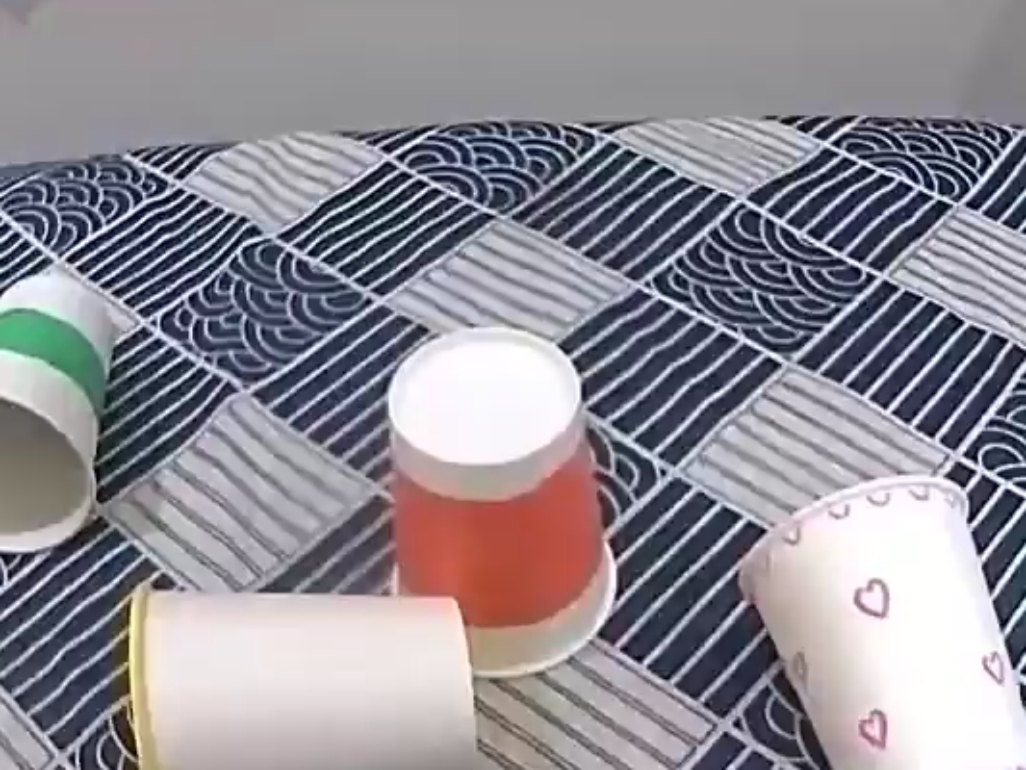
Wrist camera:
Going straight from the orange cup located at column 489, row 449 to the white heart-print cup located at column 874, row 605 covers 0.110 metres.
